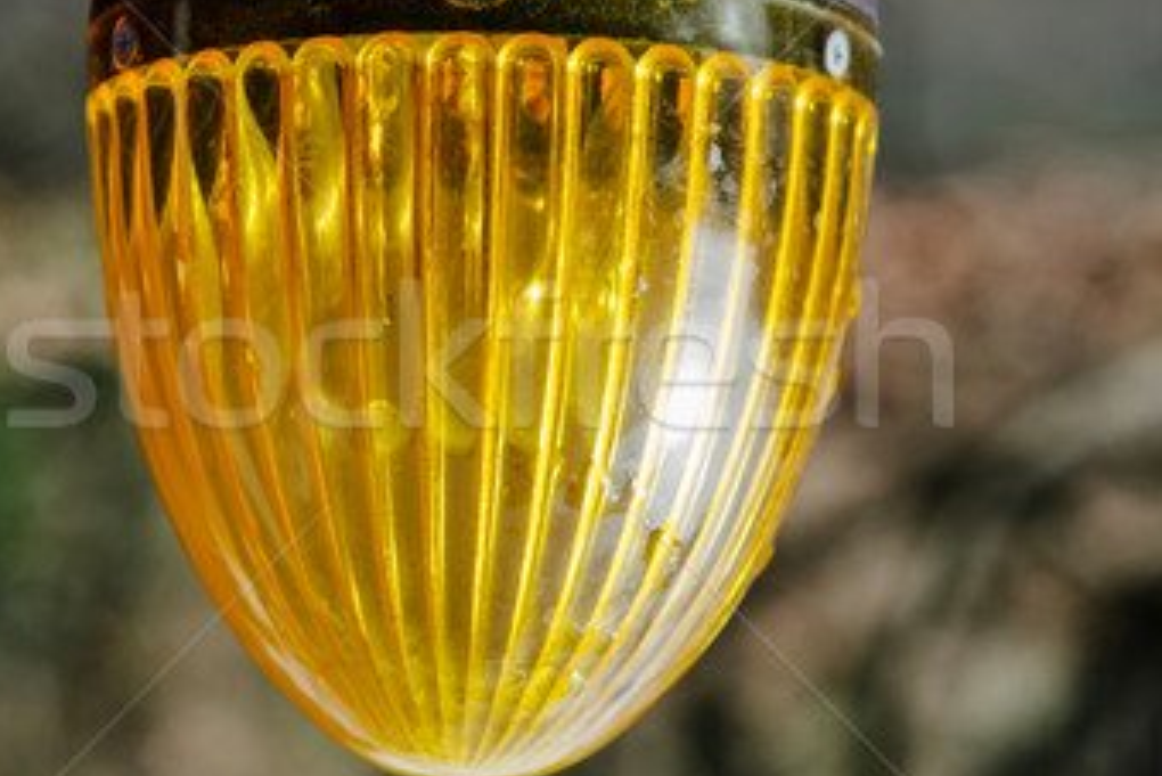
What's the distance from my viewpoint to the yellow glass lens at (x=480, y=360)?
34.6 cm
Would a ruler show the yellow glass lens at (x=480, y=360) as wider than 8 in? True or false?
false
